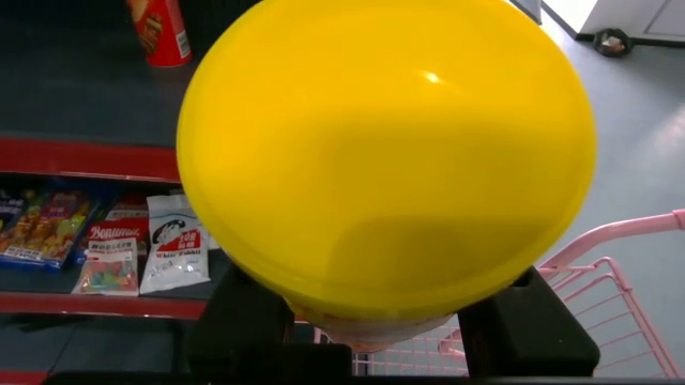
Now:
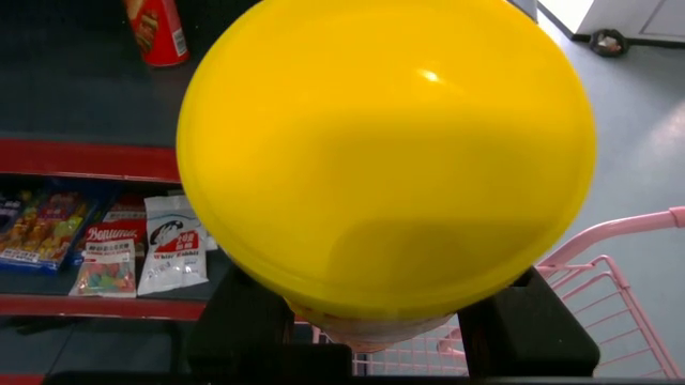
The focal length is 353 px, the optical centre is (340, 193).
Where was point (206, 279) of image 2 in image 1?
[207, 278]
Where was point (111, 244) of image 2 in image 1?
[114, 242]
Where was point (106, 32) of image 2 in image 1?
[109, 32]
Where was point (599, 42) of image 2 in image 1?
[603, 41]
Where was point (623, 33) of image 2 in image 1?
[627, 33]
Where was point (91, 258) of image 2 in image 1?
[94, 256]
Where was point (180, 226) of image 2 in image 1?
[182, 225]
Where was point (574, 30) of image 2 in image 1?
[577, 30]
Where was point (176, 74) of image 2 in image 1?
[178, 74]
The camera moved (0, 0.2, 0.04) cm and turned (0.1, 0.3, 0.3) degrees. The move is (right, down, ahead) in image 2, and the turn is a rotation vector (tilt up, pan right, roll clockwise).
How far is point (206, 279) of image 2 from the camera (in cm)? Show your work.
In image 1: (207, 278)
Lens distortion: small
Without the rotation = (207, 278) rotated by (-0.1, -0.3, -0.3) degrees = (205, 280)
Shift in x = 205 - 206 = -1 px, too small to triangulate
Estimated depth ≈ 72.6 cm
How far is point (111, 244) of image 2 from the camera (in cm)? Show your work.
In image 1: (114, 242)
Lens distortion: small
Without the rotation = (114, 242) rotated by (-0.1, -0.3, -0.3) degrees = (112, 244)
Shift in x = 112 - 111 = 1 px, too small to triangulate
Estimated depth ≈ 73.3 cm
